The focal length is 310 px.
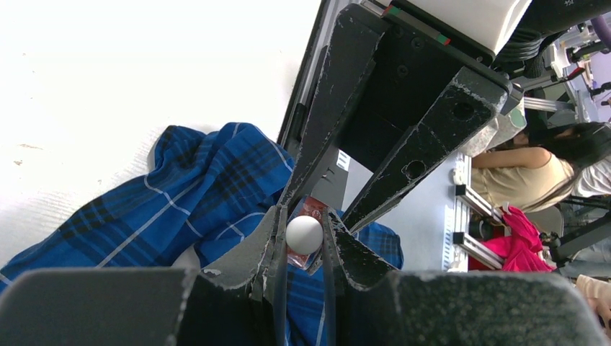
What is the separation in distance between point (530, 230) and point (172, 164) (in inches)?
36.98

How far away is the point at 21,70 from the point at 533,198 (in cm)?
167.9

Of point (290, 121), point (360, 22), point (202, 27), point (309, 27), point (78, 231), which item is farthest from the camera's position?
point (309, 27)

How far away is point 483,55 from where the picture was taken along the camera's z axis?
0.13 metres

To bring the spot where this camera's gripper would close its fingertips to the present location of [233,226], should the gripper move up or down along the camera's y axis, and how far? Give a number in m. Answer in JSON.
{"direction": "down", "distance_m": 0.034}

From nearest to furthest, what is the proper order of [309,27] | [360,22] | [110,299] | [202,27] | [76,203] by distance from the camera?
[110,299], [360,22], [76,203], [202,27], [309,27]

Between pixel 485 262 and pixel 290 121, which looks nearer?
pixel 290 121

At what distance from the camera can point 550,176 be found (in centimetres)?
132.2

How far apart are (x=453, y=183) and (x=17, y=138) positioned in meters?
0.82

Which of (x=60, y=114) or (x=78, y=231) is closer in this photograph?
(x=78, y=231)

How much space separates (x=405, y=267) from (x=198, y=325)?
0.63 metres

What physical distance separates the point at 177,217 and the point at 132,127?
11.3cm

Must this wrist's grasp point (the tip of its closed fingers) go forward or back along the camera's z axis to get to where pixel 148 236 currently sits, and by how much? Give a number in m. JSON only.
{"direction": "forward", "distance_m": 0.134}

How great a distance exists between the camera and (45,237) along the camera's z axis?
0.27 metres

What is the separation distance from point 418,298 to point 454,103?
4.29 inches

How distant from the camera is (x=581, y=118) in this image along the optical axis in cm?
255.3

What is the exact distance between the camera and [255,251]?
0.09m

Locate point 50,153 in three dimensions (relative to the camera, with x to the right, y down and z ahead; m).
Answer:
(-0.237, -0.020, 0.282)

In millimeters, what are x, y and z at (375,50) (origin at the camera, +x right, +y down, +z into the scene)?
(28, -52, 130)

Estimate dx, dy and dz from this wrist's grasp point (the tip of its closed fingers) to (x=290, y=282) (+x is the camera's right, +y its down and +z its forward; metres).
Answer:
(-0.017, 0.086, 0.160)

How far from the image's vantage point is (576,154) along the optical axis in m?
1.34

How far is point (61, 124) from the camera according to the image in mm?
291

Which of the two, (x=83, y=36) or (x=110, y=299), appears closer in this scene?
(x=110, y=299)

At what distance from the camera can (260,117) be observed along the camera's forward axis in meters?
0.44

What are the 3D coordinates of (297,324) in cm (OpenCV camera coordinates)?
(-1.1, 14.5, 30.4)

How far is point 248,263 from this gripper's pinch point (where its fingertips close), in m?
0.07

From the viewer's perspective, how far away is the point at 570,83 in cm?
246.4
